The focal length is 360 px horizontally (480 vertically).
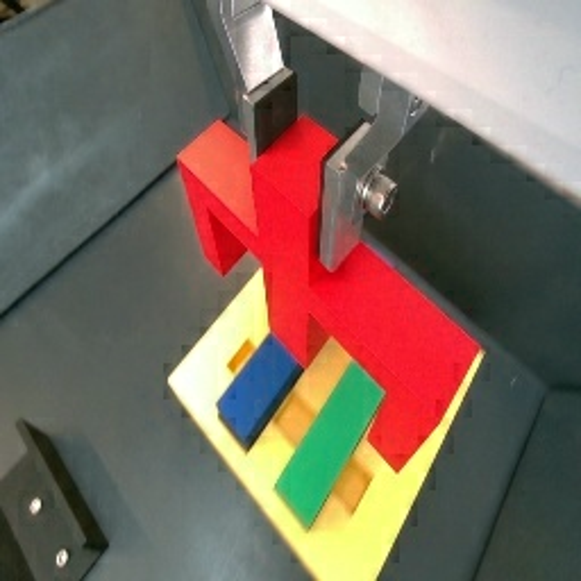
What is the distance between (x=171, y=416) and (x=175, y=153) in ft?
1.000

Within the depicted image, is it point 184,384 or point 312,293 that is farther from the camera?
point 184,384

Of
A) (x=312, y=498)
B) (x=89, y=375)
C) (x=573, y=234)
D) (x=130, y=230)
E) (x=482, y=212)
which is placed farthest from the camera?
(x=130, y=230)

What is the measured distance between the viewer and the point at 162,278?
0.463m

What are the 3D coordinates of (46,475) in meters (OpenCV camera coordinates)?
(-0.217, 0.127, 0.321)

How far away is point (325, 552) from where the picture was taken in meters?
0.292

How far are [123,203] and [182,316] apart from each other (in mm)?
169

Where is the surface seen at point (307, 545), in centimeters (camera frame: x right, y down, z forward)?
(2.0, 16.0, 29.3)

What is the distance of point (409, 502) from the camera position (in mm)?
307

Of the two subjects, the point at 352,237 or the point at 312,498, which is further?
the point at 312,498

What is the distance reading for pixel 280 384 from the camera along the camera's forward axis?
323 millimetres

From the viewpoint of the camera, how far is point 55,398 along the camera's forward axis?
0.399 meters

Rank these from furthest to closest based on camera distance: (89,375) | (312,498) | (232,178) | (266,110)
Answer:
(89,375), (312,498), (232,178), (266,110)

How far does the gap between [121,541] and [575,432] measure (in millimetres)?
456

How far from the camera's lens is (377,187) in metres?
0.111

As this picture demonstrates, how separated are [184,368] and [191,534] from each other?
12.1 centimetres

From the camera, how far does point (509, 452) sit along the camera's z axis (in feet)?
1.234

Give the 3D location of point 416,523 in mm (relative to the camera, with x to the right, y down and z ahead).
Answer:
(131, 174, 349)

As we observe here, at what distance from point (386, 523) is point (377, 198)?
26.2cm

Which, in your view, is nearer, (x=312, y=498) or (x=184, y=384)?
(x=312, y=498)

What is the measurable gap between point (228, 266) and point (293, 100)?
11.2cm

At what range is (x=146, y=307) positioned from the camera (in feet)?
1.460

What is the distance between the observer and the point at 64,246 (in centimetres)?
46.7
